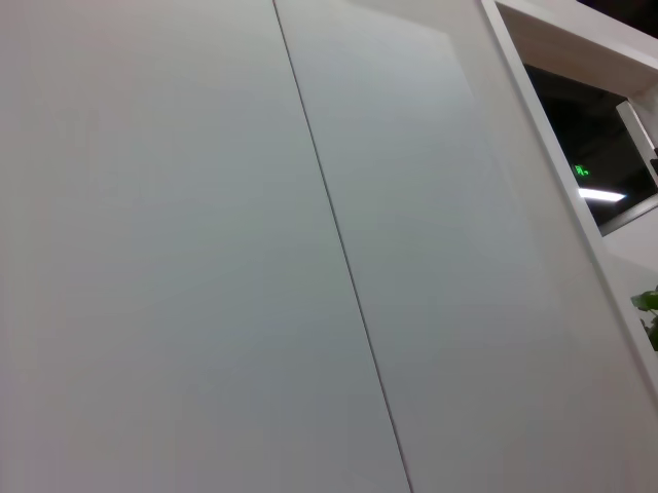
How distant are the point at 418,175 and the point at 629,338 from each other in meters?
0.525

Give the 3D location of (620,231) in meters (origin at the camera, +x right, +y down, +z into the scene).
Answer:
(2.062, -0.119, 4.555)

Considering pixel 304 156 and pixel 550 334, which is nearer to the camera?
pixel 304 156

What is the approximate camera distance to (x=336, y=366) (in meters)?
0.712

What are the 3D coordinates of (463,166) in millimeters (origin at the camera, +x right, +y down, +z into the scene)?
(210, -134, 1029)

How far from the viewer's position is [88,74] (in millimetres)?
668

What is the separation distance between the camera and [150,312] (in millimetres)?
604

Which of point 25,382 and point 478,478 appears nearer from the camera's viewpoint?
point 25,382

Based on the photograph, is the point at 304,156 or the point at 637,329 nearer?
the point at 304,156

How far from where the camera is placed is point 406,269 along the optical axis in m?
0.847

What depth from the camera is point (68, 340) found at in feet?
1.809

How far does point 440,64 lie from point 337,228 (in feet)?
1.549

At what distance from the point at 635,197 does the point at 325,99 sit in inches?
177.11

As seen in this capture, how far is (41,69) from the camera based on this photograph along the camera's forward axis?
63.8cm

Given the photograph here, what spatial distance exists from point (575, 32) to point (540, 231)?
0.777 metres

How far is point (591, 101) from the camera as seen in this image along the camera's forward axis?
4156 millimetres

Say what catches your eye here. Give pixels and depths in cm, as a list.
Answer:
- wall panel (205,248): 66.7 cm

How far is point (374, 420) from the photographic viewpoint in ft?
2.345
